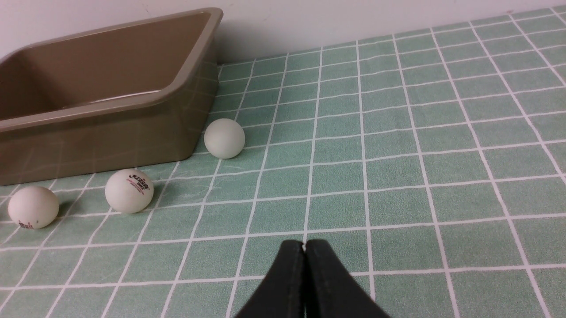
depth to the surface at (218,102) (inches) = 19.8
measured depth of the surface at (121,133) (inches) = 15.0
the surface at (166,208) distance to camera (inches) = 14.3
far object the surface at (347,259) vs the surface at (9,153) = surface at (9,153)
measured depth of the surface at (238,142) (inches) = 15.2
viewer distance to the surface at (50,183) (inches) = 17.3
